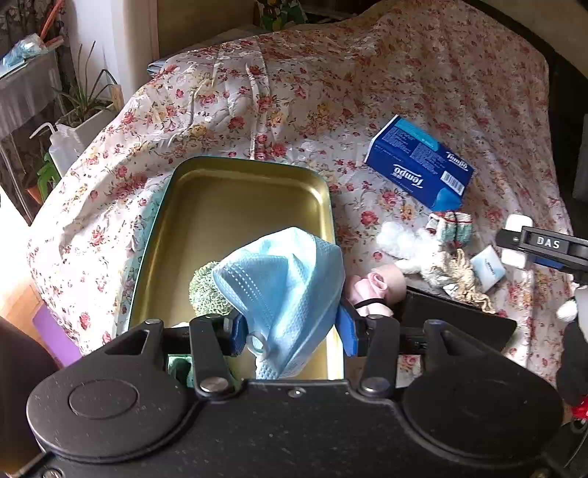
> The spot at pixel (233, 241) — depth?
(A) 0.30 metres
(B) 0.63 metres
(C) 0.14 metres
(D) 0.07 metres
A
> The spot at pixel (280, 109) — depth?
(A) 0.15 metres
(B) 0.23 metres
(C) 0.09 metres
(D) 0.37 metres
D
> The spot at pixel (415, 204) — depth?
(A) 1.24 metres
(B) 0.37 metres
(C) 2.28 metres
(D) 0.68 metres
B
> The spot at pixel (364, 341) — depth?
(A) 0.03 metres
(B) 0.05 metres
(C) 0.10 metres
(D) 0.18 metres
C
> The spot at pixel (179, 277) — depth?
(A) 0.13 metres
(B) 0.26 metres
B
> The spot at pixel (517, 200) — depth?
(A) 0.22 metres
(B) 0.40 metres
B
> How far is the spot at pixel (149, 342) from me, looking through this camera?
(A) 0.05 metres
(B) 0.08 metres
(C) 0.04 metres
B
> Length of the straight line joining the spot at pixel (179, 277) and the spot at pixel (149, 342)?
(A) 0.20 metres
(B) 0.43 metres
A
